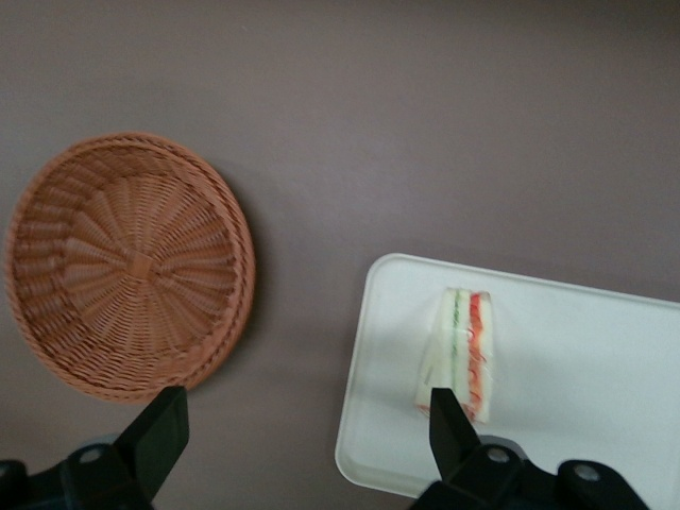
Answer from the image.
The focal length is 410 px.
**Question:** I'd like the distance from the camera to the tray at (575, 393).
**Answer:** About 446 mm

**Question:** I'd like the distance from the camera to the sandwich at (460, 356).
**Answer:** About 395 mm

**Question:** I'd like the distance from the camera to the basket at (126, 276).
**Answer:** About 482 mm

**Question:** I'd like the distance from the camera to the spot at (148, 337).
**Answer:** About 483 mm

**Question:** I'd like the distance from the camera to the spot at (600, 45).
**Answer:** About 438 mm

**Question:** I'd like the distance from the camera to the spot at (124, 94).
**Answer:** About 497 mm

